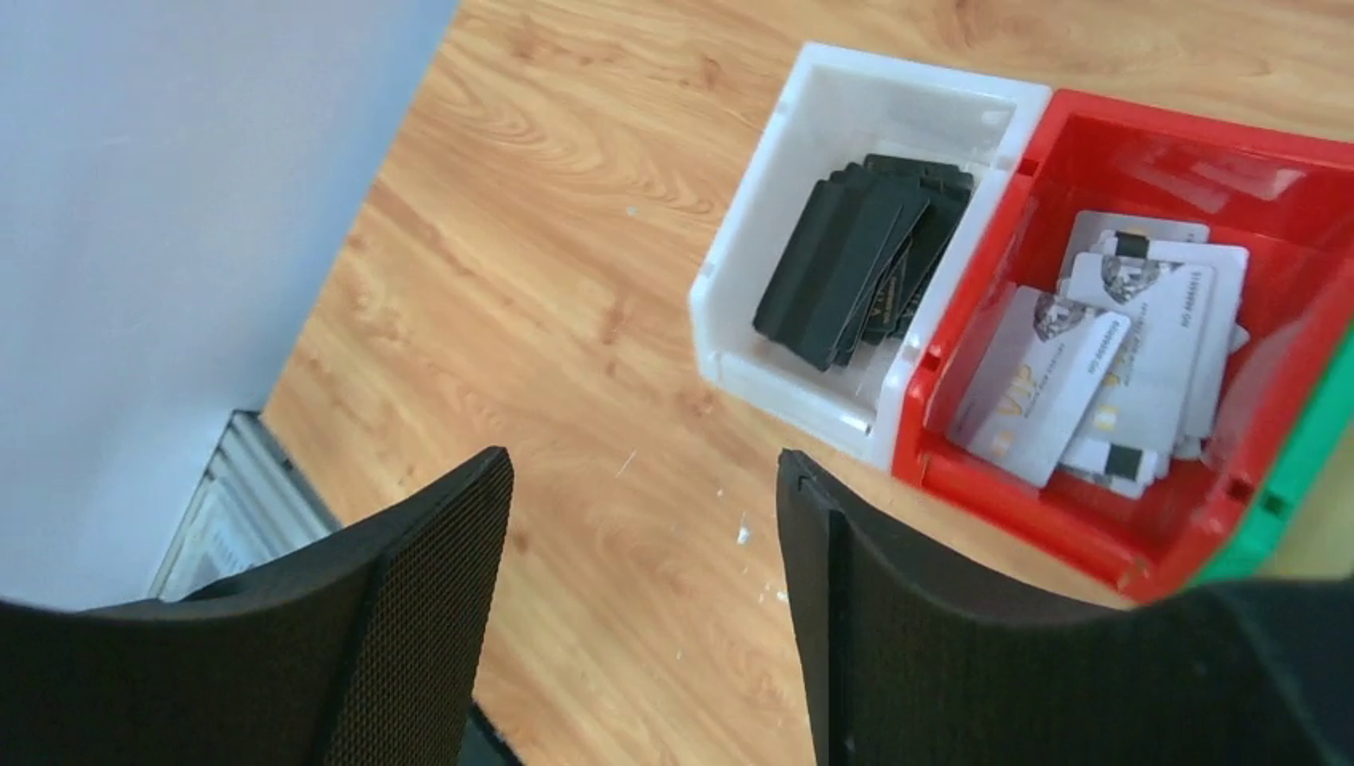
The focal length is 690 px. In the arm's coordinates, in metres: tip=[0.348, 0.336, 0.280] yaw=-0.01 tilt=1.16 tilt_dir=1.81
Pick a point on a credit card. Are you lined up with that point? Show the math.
Credit card: at (1158, 291)
Going straight down, the gripper lands at: (893, 508)
Offset right in the image ≈ 0.127 m
Offset up in the image ≈ 0.092 m
Image right, in the arm's axes = (cos(yaw), sin(yaw)) = (cos(-0.01), sin(-0.01)) = (1.000, -0.010)
Image up, in the arm's axes = (-sin(yaw), cos(yaw)) = (0.010, 1.000)
Move = offset right × image right + offset up × image up = 0.127 × (1.000, -0.010) + 0.092 × (0.010, 1.000) = (0.128, 0.091) m
Goal = tip + move = (0.348, 0.336) + (0.128, 0.091) = (0.476, 0.427) m
Length of the move = √(0.128² + 0.091²) = 0.157 m
Lined up (within 0.02 m)? 0.157 ≥ 0.02, so no
